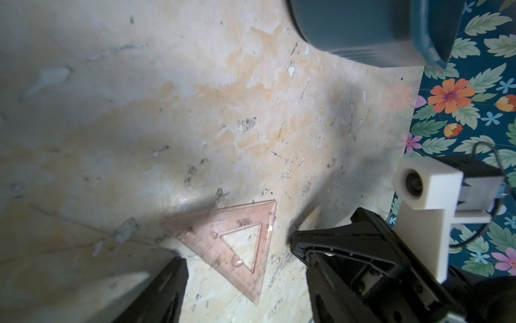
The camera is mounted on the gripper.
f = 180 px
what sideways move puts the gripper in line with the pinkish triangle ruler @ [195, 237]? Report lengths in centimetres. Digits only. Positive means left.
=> +2.9
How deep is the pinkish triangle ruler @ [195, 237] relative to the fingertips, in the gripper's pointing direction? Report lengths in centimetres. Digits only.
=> 0.7
